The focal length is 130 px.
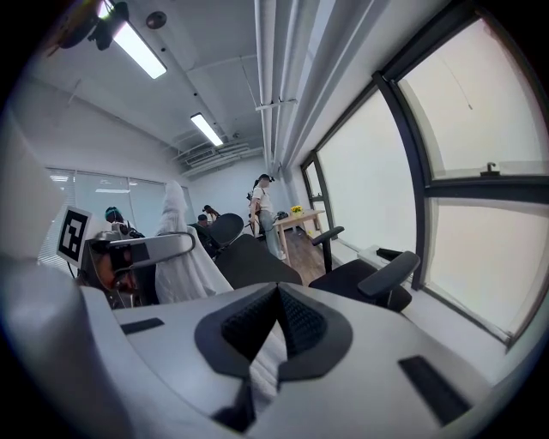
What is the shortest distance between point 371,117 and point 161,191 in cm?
413.8

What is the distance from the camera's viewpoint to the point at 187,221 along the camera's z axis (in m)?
3.479

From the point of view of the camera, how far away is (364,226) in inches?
57.44

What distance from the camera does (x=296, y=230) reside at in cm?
394.5

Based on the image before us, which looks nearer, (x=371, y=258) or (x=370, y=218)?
(x=371, y=258)

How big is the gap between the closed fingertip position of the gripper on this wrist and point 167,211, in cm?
15.8

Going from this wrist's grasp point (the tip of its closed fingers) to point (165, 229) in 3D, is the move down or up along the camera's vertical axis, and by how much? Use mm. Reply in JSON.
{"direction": "up", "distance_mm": 41}

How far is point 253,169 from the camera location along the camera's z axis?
13.315ft

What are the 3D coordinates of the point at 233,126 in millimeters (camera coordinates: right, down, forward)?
(-1142, -2456, 2881)

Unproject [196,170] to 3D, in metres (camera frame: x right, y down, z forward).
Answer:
(-2.567, -1.563, 3.555)

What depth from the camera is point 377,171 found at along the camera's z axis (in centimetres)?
102.5

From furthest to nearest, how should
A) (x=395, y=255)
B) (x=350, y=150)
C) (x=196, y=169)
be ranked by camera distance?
(x=196, y=169) > (x=350, y=150) > (x=395, y=255)

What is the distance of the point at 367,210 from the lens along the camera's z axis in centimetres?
132.6

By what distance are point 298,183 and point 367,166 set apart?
204.9 centimetres

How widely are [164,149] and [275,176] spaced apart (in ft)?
10.800

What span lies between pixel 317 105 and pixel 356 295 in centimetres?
164.8

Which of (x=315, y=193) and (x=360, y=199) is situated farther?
(x=315, y=193)

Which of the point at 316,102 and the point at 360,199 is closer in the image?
the point at 316,102

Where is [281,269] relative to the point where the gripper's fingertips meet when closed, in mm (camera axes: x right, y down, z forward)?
(33, 227, 584)

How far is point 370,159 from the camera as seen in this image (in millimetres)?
1056

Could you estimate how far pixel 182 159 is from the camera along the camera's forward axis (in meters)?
3.260

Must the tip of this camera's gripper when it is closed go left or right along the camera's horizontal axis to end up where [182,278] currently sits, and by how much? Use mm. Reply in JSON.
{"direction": "left", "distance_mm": 118}

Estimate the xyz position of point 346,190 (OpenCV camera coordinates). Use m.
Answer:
(0.966, -0.402, 1.662)

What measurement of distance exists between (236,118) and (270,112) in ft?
7.130

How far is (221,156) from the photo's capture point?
3525 millimetres

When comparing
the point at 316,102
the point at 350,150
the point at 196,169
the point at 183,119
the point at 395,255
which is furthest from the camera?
the point at 196,169

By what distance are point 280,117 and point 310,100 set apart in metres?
0.398
